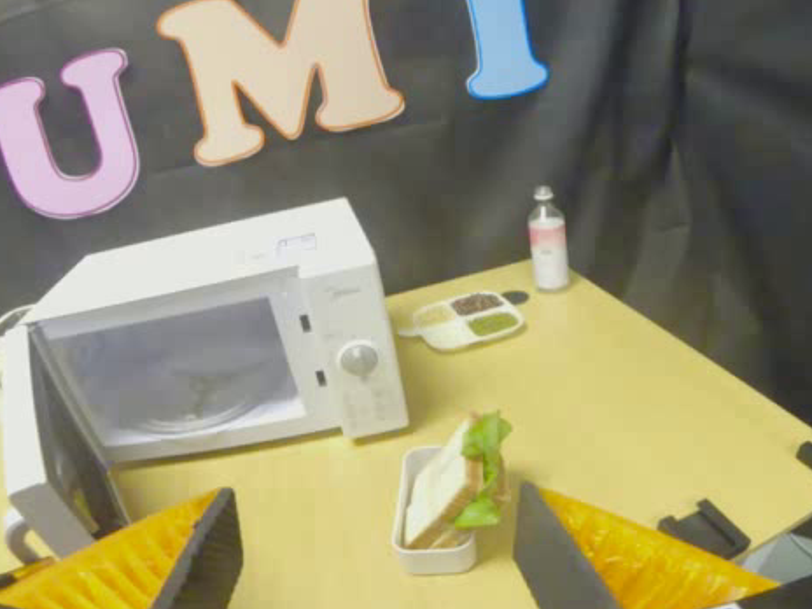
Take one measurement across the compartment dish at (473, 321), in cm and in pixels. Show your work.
Physical span ≈ 17.4 cm
Opposite edges: (414, 334), (519, 308)
Span in pixels = sqrt((519 - 414)^2 + (334 - 308)^2) = 108 px
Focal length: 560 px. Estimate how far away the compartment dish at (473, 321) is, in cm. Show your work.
Distance = focal length * physical span / span in pixels = 560 * 17.4 / 108 = 90.2 cm
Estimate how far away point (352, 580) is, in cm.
43.2
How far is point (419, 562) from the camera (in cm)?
41.8
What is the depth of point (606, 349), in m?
0.719
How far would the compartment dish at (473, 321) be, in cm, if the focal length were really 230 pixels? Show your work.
Distance = focal length * physical span / span in pixels = 230 * 17.4 / 108 = 37.1 cm
